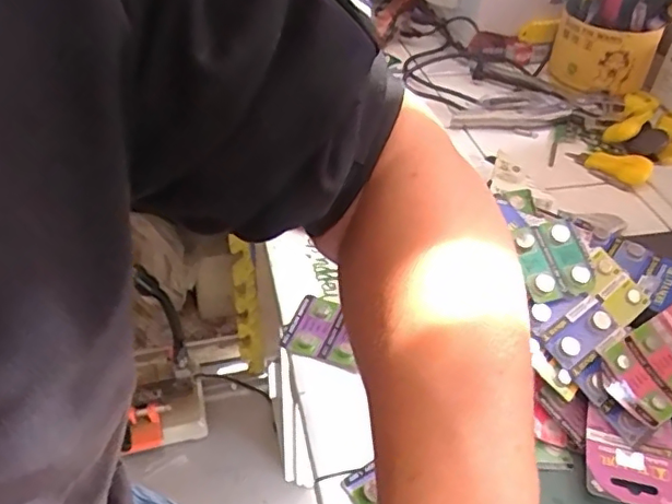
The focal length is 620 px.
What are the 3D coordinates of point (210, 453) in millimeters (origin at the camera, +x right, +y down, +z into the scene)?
(-226, 365, 1143)

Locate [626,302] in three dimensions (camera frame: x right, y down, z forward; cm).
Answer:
(18.6, 3.2, 37.9)

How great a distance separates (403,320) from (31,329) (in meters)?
0.116

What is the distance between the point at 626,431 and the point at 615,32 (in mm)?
446

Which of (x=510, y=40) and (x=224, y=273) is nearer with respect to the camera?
(x=510, y=40)

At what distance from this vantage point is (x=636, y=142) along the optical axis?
1.881ft

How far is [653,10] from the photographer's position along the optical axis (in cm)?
62.0

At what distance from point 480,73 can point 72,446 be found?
0.598 meters

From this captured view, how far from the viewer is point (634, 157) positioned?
1.813ft

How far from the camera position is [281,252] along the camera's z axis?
1.525ft

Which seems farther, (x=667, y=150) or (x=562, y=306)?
(x=667, y=150)

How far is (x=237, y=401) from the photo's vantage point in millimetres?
1222

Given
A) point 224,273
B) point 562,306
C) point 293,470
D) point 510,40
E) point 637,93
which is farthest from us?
point 224,273

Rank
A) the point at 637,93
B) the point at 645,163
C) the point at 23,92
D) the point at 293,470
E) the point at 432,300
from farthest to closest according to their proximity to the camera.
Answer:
1. the point at 293,470
2. the point at 637,93
3. the point at 645,163
4. the point at 432,300
5. the point at 23,92

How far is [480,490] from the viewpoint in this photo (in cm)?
17.7

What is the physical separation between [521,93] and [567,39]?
9.7 centimetres

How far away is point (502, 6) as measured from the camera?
71.9 centimetres

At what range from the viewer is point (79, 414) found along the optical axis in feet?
0.778

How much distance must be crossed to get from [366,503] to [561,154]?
0.411 meters

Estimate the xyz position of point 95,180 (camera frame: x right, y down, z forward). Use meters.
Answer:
(-0.075, -0.022, 0.201)

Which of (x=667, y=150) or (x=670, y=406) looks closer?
(x=670, y=406)

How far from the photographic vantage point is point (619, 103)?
2.035ft

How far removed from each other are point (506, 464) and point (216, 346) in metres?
1.131
